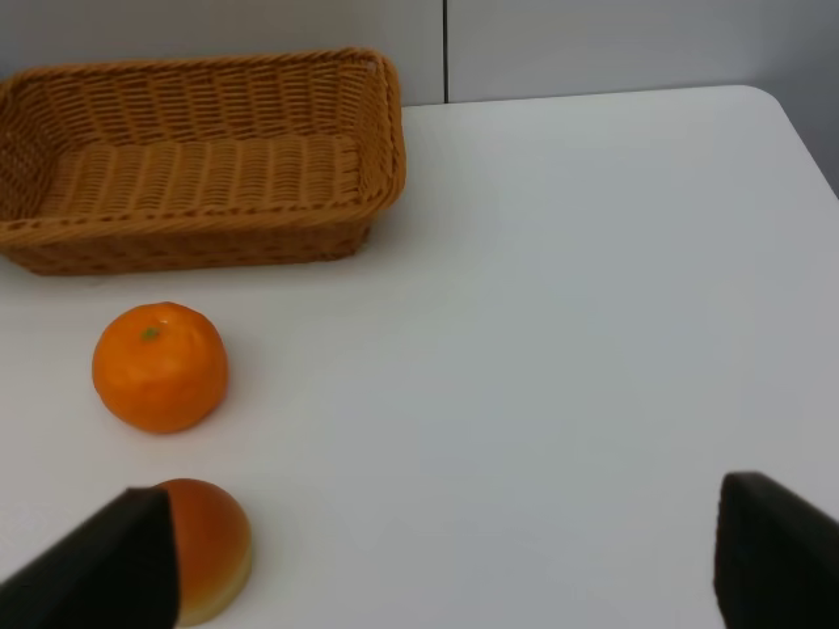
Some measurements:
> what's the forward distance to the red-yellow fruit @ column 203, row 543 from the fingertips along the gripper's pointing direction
About 19.0 centimetres along the axis.
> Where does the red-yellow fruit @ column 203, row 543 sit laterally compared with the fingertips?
Looks like 9.9 centimetres left.
